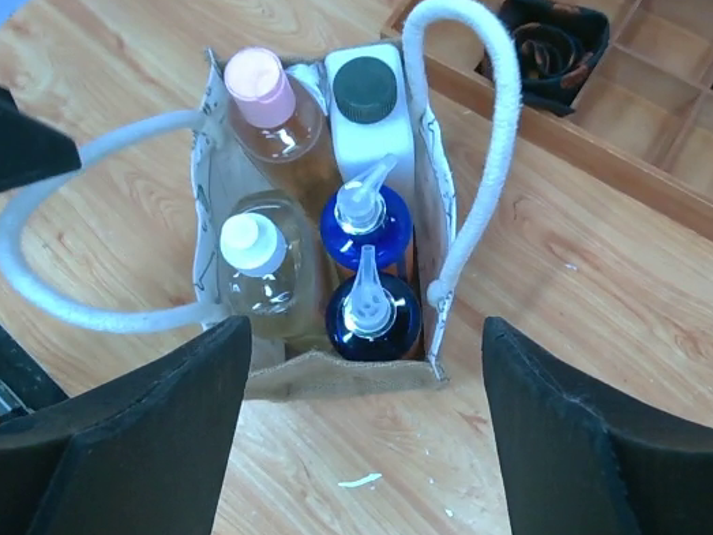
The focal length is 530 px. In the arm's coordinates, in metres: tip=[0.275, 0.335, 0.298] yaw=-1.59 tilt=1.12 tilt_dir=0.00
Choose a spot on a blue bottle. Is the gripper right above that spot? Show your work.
Blue bottle: pixel (374, 311)
Where the gripper would land: (384, 362)
Gap right in the image ≈ -0.004 m
Gap up in the image ≈ 0.023 m
Image right, in the arm's axes = (cos(yaw), sin(yaw)) = (cos(-1.59), sin(-1.59)) = (-0.019, -1.000)
Image up, in the arm's axes = (-sin(yaw), cos(yaw)) = (1.000, -0.019)
Move = gap right × image right + gap up × image up = -0.004 × (-0.019, -1.000) + 0.023 × (1.000, -0.019) = (0.023, 0.004) m
Target = tip + move = (0.275, 0.335) + (0.023, 0.004) = (0.298, 0.339) m
Length of the move = √(0.023² + 0.004²) = 0.023 m
Lined up (within 0.02 m)? 0.023 ≥ 0.02, so no
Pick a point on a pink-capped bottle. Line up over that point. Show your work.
Pink-capped bottle: pixel (277, 120)
Where the gripper would land: (384, 362)
Gap right in the image ≈ -0.056 m
Gap up in the image ≈ 0.127 m
Image right, in the arm's axes = (cos(yaw), sin(yaw)) = (cos(-1.59), sin(-1.59)) = (-0.019, -1.000)
Image up, in the arm's axes = (-sin(yaw), cos(yaw)) = (1.000, -0.019)
Move = gap right × image right + gap up × image up = -0.056 × (-0.019, -1.000) + 0.127 × (1.000, -0.019) = (0.128, 0.054) m
Target = tip + move = (0.275, 0.335) + (0.128, 0.054) = (0.403, 0.389) m
Length of the move = √(0.128² + 0.054²) = 0.139 m
Lined up to begin with (within 0.02 m)? 0.139 ≥ 0.02, so no
